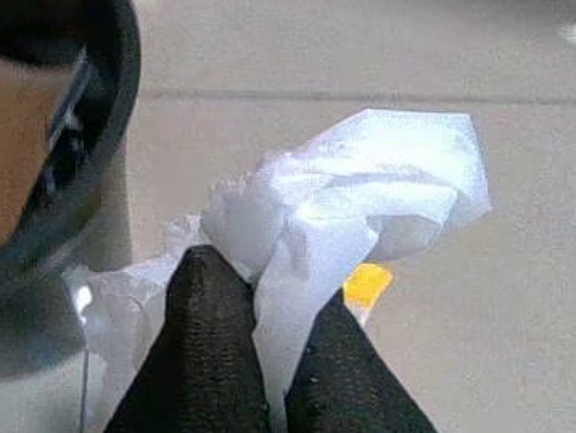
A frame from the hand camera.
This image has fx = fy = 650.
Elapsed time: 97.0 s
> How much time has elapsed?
The elapsed time is 97.0 seconds.
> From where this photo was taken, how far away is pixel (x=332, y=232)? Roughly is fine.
approx. 8 cm
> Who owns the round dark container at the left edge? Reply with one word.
Unknown
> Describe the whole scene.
Two dark, textured gripper fingers hold a crumpled white, thin sheet-like item above a pale floor or surface with a thin line across it. A round dark container with something brown inside is at the left, and a small yellow-orange patch shows behind the right finger.
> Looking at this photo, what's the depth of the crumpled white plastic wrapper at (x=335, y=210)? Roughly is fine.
approx. 8 cm
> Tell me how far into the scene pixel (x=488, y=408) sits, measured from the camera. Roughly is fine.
approx. 53 cm
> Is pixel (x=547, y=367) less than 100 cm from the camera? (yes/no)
yes
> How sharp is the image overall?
Somewhat soft and grainy
